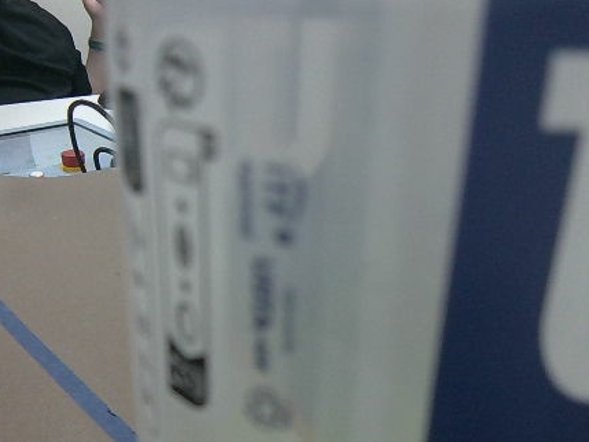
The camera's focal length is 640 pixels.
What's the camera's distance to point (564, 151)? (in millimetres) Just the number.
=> 72
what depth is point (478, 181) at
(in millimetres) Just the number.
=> 72
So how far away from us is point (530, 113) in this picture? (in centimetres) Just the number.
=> 7.0
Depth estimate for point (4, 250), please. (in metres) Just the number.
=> 0.448
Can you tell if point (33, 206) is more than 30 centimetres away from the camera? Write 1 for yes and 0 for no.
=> 1
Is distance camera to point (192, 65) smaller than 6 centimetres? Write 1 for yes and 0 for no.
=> 0
